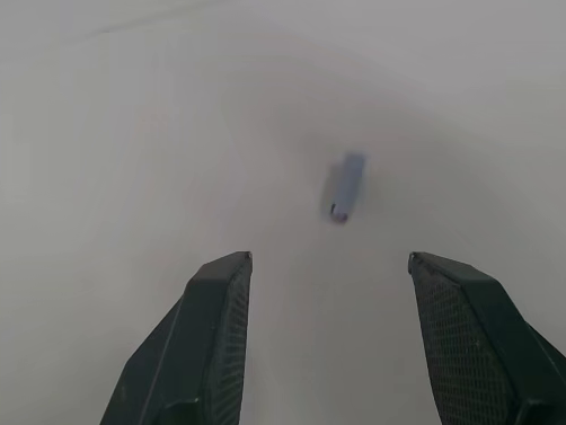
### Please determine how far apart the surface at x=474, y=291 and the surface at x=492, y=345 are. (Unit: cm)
1.1

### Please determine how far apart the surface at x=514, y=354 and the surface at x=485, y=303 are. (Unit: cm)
1.0

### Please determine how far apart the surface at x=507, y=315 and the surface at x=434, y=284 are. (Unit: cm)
2.0

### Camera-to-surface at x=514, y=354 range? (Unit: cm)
6.1

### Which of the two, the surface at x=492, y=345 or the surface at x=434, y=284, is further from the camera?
surface at x=434, y=284

